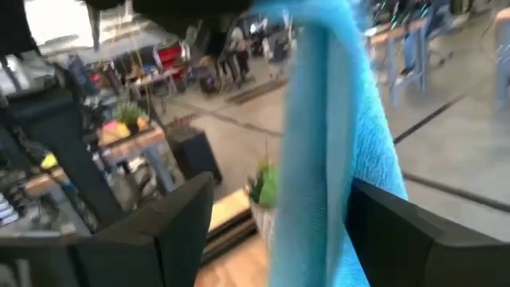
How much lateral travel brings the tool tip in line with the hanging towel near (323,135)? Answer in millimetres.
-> 15 mm right
